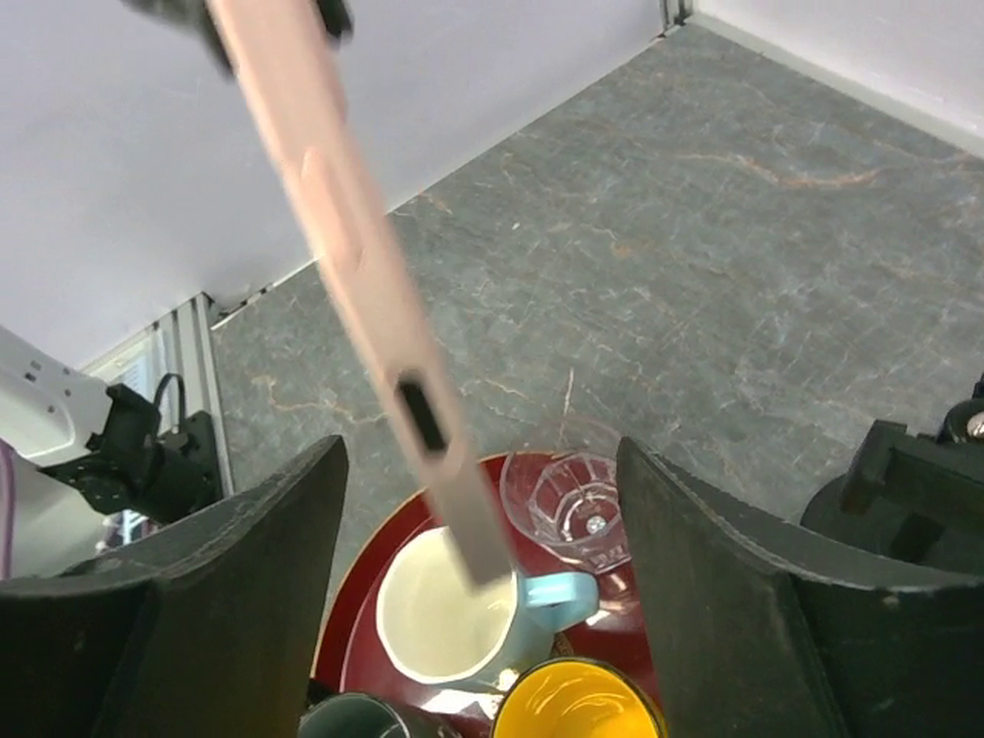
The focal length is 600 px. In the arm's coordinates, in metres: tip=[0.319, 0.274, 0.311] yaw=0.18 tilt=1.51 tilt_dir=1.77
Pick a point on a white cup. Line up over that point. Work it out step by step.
White cup: pixel (452, 634)
Where the gripper would land: (481, 454)
Gap right in the picture ≈ -0.083 m
Gap up in the picture ≈ 0.005 m (measured parallel to the ground, though from here the point appears below the landing spot)
Picture right, in the arm's axes = (cos(yaw), sin(yaw)) = (cos(0.18), sin(0.18)) = (0.984, 0.179)
Picture up, in the arm's axes = (-sin(yaw), cos(yaw)) = (-0.179, 0.984)
Move = gap right × picture right + gap up × picture up = -0.083 × (0.984, 0.179) + 0.005 × (-0.179, 0.984) = (-0.083, -0.010) m
New position = tip + move = (0.319, 0.274) + (-0.083, -0.010) = (0.236, 0.264) m
Distance to move = √((-0.083)² + (-0.010)²) = 0.084 m
Lined up before moving (within 0.02 m)? 0.084 ≥ 0.02, so no
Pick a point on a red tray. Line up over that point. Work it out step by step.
Red tray: pixel (354, 661)
Where the gripper would land: (481, 454)
Gap right in the picture ≈ -0.202 m
Gap up in the picture ≈ 0.017 m (measured parallel to the ground, though from here the point appears below the landing spot)
Picture right, in the arm's axes = (cos(yaw), sin(yaw)) = (cos(0.18), sin(0.18)) = (0.984, 0.179)
Picture up, in the arm's axes = (-sin(yaw), cos(yaw)) = (-0.179, 0.984)
Move = gap right × picture right + gap up × picture up = -0.202 × (0.984, 0.179) + 0.017 × (-0.179, 0.984) = (-0.202, -0.019) m
New position = tip + move = (0.319, 0.274) + (-0.202, -0.019) = (0.117, 0.255) m
Distance to move = √((-0.202)² + (-0.019)²) = 0.203 m
Lined up before moving (within 0.02 m)? 0.203 ≥ 0.02, so no
